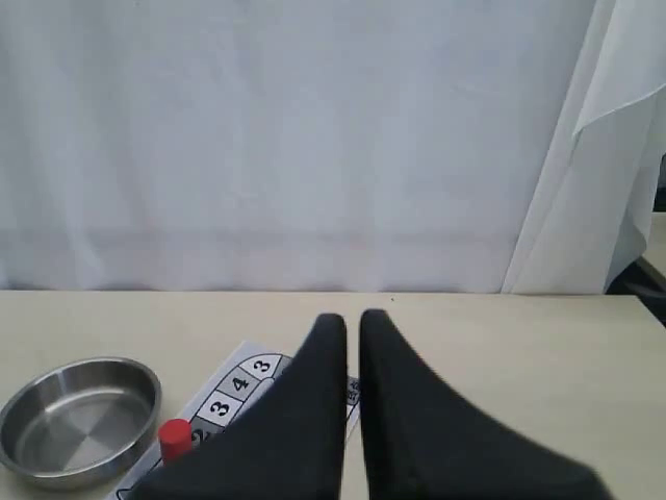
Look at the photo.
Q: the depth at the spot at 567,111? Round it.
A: Maybe 74cm.
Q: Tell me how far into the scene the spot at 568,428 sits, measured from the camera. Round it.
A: It's 66cm away.
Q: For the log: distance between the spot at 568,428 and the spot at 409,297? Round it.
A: It's about 32cm.
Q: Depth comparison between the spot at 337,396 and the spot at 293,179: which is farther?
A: The spot at 293,179 is the more distant one.
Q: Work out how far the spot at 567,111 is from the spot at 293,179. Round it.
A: Looks like 41cm.
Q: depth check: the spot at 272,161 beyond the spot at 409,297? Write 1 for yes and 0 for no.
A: 0
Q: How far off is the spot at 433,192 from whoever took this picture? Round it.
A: Roughly 81cm.
